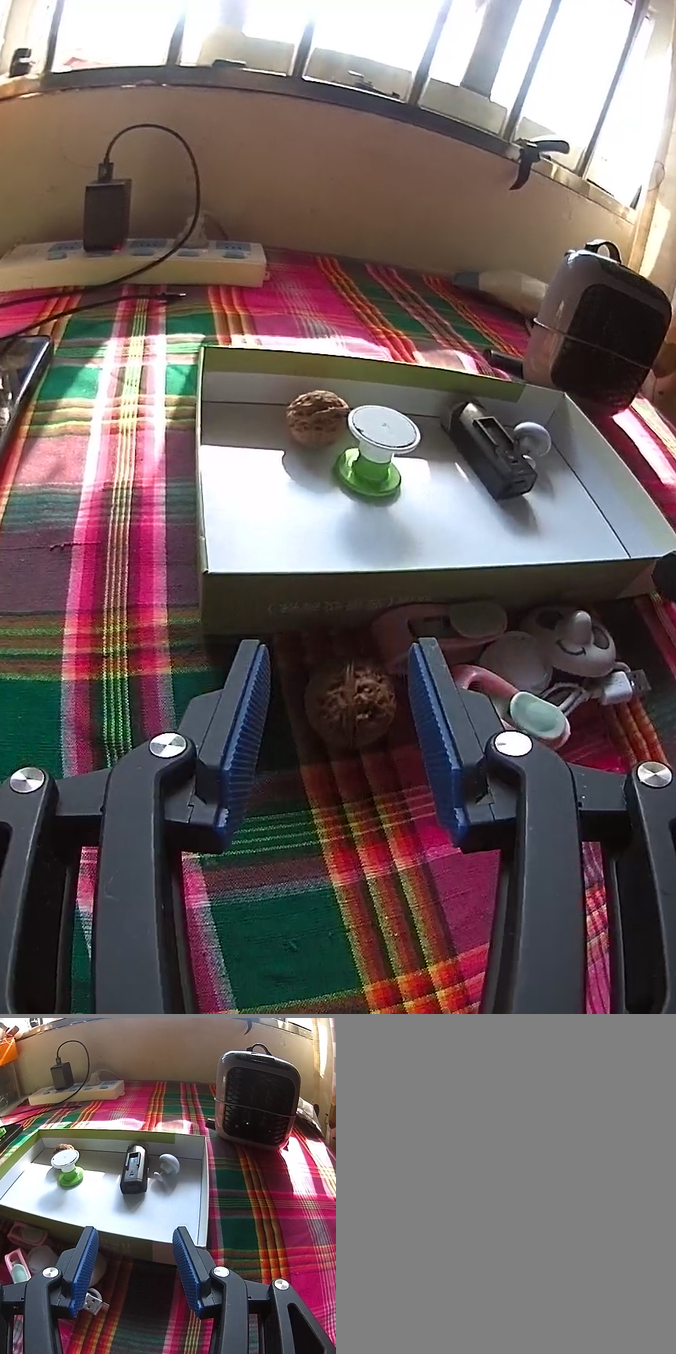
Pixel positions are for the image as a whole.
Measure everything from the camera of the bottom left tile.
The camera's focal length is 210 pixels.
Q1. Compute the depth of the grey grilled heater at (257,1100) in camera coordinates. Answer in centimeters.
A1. 23.8 centimeters.

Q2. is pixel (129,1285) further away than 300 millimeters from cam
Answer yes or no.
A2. No.

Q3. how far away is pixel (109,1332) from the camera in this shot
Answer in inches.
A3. 4.8 inches.

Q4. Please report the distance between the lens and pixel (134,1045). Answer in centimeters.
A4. 46.0 centimeters.

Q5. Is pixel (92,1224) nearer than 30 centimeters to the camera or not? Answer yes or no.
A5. Yes.

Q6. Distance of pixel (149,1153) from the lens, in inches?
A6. 10.5 inches.

